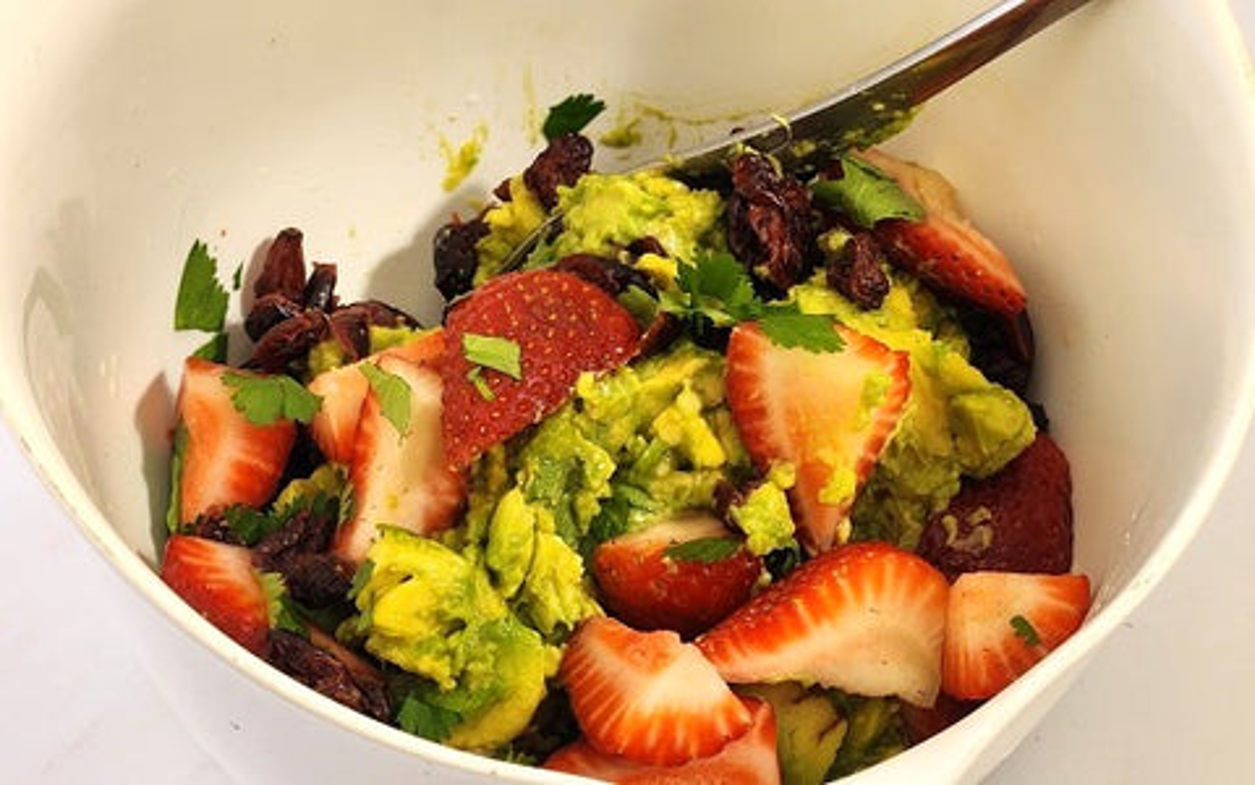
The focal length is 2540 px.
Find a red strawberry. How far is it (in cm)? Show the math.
Pixel: (843, 626)
Endpoints: (696, 645), (945, 613)
Apparent size = √((945 - 696)² + (645 - 613)²) = 251 px
True size ≈ 3.1 cm
Distance from the camera = focal length · true size / apparent size = 2540 · 3.1 / 251 = 31.4 cm
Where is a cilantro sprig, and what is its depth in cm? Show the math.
Pixel: (743, 304)
Endpoints: (675, 278), (843, 344)
Apparent size = √((843 - 675)² + (344 - 278)²) = 180 px
True size ≈ 2.4 cm
Distance from the camera = focal length · true size / apparent size = 2540 · 2.4 / 180 = 33.9 cm
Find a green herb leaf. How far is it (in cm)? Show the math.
Pixel: (866, 194)
Endpoints: (817, 181), (921, 210)
Apparent size = √((921 - 817)² + (210 - 181)²) = 108 px
True size ≈ 1.5 cm
Distance from the camera = focal length · true size / apparent size = 2540 · 1.5 / 108 = 35.3 cm
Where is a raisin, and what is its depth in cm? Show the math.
Pixel: (458, 255)
Endpoints: (448, 299), (469, 221)
Apparent size = √((469 - 448)² + (299 - 221)²) = 81 px
True size ≈ 1.2 cm
Distance from the camera = focal length · true size / apparent size = 2540 · 1.2 / 81 = 37.6 cm
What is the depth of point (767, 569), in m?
0.333
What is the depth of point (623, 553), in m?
0.326
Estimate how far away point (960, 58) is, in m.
0.355
